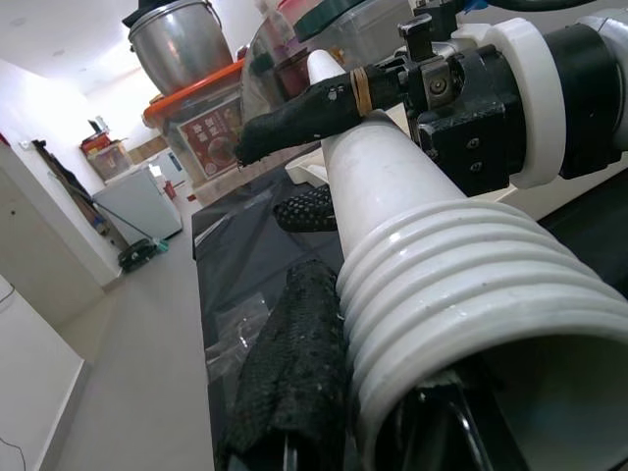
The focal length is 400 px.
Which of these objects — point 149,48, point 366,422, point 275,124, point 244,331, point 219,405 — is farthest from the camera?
point 149,48

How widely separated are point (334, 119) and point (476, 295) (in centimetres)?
11.2

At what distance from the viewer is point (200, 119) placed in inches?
46.13

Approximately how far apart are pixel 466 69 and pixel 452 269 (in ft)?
0.308

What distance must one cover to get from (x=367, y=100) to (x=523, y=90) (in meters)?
0.053

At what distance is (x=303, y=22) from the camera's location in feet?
3.285

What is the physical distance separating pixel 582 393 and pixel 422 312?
0.039 metres

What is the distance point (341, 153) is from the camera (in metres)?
0.147

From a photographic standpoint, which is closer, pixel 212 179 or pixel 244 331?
pixel 244 331

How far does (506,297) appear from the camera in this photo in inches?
2.42

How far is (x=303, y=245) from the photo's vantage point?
0.524m

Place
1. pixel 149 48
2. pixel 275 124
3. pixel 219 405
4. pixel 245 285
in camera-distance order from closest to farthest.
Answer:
pixel 275 124 < pixel 219 405 < pixel 245 285 < pixel 149 48

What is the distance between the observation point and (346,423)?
0.063 meters

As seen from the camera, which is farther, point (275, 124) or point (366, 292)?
point (275, 124)

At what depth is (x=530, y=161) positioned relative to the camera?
5.27 inches

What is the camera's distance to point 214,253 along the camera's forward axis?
66.6 cm

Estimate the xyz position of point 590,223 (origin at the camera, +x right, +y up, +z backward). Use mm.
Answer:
(212, 10, -310)

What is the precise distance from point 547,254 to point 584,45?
0.329 ft

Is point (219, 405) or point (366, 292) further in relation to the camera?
point (219, 405)

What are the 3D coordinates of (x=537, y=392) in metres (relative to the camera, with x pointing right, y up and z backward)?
(0.042, -0.030, -0.076)

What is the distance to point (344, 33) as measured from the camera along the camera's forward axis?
0.943m

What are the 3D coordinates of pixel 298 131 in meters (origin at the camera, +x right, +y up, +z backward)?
(-0.008, 0.043, -0.165)

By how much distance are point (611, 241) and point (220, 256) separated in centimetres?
51.1
